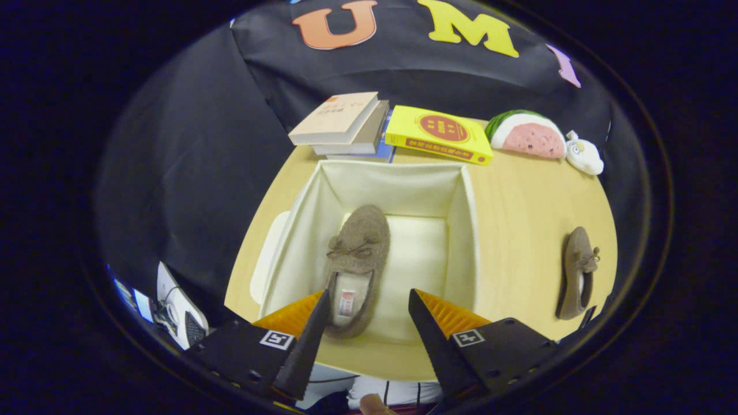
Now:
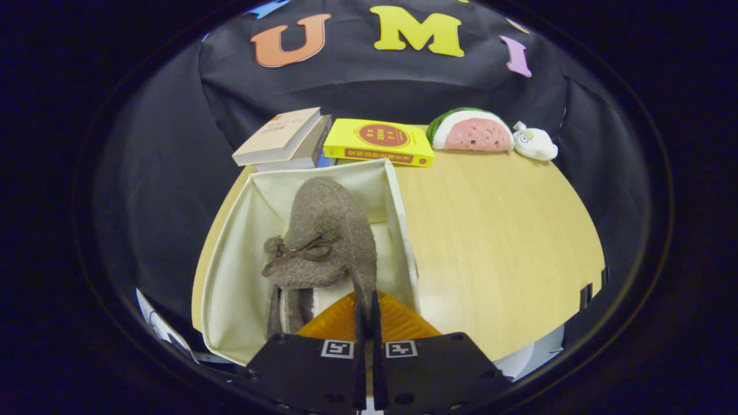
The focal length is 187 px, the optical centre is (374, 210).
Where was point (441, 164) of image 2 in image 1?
[498, 164]
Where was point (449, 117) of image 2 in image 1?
[509, 119]
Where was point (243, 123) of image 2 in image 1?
[294, 102]
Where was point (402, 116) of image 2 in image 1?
[459, 107]
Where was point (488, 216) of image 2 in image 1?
[533, 224]
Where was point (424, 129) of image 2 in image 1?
[483, 125]
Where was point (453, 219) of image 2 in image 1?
[503, 222]
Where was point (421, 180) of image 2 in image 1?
[478, 178]
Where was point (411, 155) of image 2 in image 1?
[471, 152]
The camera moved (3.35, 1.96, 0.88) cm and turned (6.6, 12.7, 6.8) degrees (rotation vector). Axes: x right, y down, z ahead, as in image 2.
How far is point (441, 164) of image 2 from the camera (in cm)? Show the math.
In image 1: (498, 164)
Lens distortion: too large to triangulate
Estimated depth ≈ 46.2 cm
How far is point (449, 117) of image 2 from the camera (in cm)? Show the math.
In image 1: (509, 119)
Lens distortion: too large to triangulate
Estimated depth ≈ 42.7 cm
